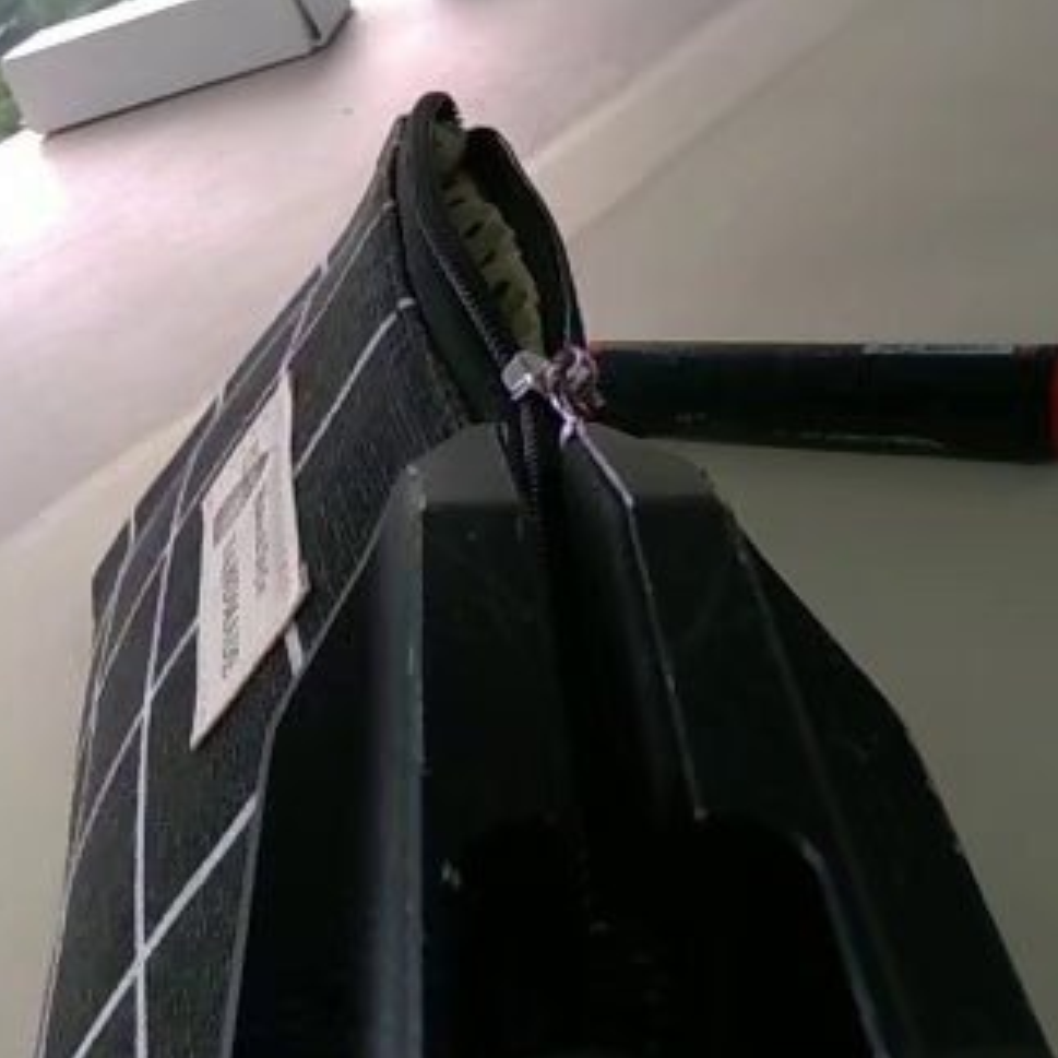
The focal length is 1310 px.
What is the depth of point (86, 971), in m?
0.145
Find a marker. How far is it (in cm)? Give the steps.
Location: (967, 397)
Endpoints: (850, 345), (850, 447)
Apparent span = 447 − 345 = 102 px
True span ≈ 1.7 cm
Depth = focal length × true span / apparent span = 1310 × 1.7 / 102 = 21.8 cm
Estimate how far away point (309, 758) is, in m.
0.068
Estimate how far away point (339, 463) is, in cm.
14.3
